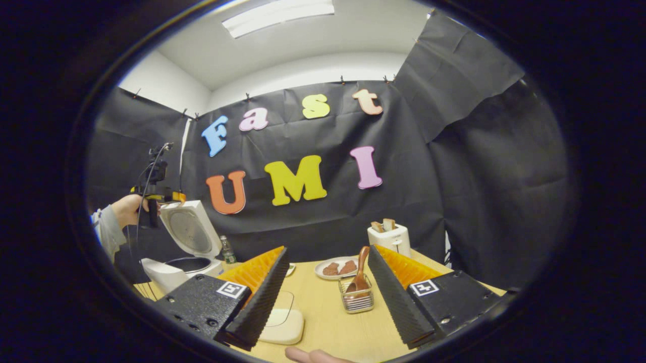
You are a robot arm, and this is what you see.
The wooden spoon located at x=359, y=275 sits 14 in from the camera.
Out of pixel x=303, y=134 and the plate located at x=319, y=273, the one further from the camera is pixel x=303, y=134.
Weighing pixel x=379, y=132 against the toaster located at x=389, y=237 for camera distance, the nearer is the toaster located at x=389, y=237.
For pixel x=304, y=93 versus the open rice cooker located at x=191, y=229, the deeper object is pixel x=304, y=93.
Comparing pixel x=206, y=103 with pixel x=294, y=218, the nearer to the camera is pixel x=294, y=218.
Pixel x=362, y=138 lies at roughly 42 in from the camera.
The distance from the plate located at x=319, y=273 to the wooden spoon located at x=359, y=275 is 11 in.
